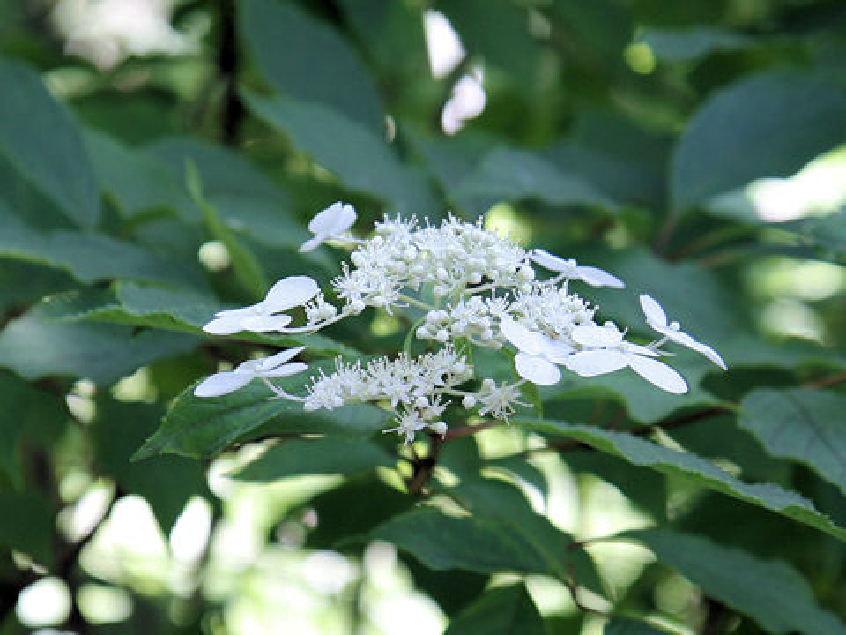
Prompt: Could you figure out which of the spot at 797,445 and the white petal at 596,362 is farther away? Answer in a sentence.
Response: The spot at 797,445 is deeper.

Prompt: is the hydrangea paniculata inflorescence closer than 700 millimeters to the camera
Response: Yes.

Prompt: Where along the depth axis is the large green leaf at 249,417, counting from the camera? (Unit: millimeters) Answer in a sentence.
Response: The depth is 371 millimeters.

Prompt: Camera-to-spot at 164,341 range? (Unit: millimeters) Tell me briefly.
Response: 469 millimeters, roughly.

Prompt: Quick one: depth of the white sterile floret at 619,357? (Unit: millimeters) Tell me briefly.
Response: Depth: 353 millimeters.

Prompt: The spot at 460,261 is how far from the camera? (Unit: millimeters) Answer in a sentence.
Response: The depth is 374 millimeters.

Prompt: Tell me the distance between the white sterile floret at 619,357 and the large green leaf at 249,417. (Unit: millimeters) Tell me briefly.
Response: ~86 millimeters

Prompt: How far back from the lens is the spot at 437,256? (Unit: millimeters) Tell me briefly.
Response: Close to 376 millimeters.

